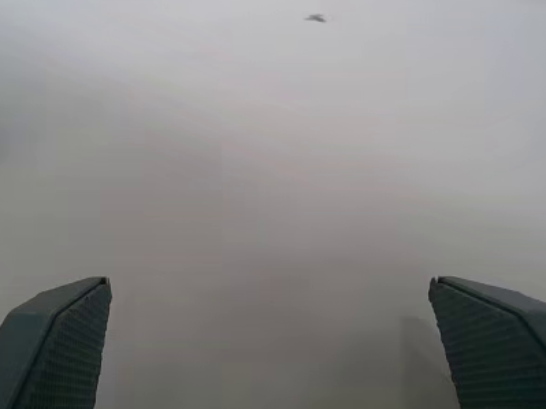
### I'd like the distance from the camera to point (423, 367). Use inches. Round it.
Point (423, 367) sits about 4 inches away.

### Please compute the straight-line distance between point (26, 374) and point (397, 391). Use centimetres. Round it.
7 centimetres or so.

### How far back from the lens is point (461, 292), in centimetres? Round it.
10 centimetres.

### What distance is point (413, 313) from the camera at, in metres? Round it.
I'd estimate 0.11 metres.

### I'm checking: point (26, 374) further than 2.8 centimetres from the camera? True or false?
true

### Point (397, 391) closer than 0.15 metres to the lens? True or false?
true

